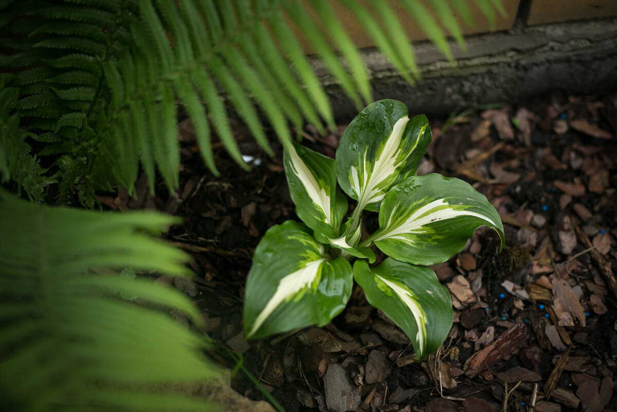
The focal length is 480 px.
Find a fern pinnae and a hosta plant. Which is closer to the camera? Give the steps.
Fern pinnae: at (301, 66), depth ≈ 34.3 cm
Hosta plant: at (339, 248), depth ≈ 44.5 cm
Comparison: 34.3 < 44.5
Closer: fern pinnae
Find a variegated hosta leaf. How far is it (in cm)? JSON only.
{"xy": [432, 219], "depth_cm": 44.0}
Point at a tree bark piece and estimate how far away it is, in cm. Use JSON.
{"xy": [496, 350], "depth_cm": 49.7}
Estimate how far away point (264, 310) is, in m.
0.373
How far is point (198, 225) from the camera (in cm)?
54.3
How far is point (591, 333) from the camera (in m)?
0.504
